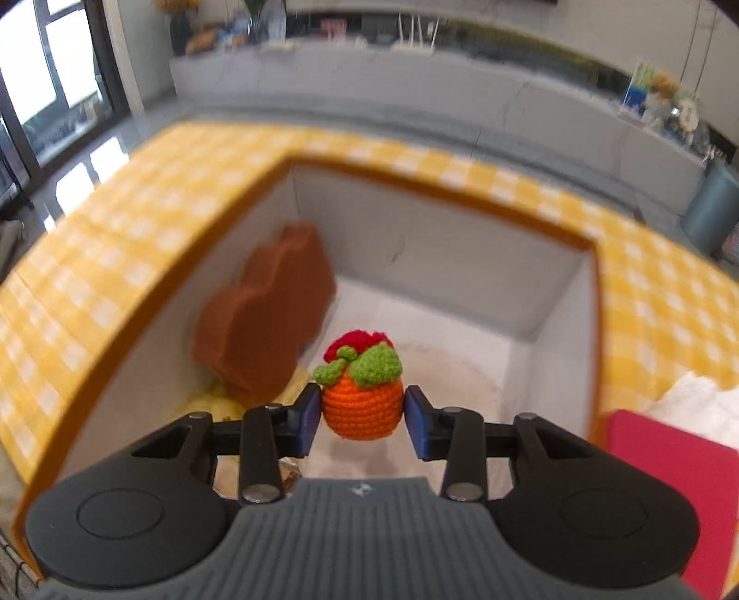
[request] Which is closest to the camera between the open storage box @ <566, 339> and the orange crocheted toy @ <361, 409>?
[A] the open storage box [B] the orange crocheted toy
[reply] B
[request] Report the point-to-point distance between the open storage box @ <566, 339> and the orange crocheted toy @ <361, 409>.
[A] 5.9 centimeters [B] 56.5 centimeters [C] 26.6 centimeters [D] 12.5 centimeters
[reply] D
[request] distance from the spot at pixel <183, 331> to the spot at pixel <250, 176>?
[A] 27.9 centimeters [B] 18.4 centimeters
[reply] A
